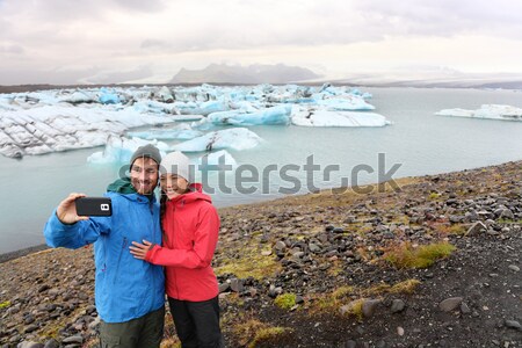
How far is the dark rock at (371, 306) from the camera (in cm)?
398.1
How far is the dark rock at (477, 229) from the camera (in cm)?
537.5
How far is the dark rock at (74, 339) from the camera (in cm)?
470.7
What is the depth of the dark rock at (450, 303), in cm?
381.4
